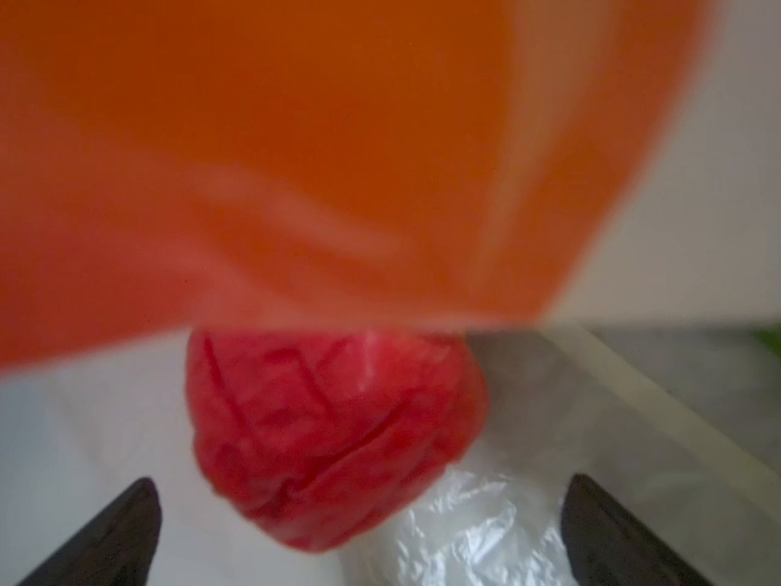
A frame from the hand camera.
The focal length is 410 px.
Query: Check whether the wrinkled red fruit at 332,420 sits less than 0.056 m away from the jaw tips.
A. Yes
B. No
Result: A. Yes
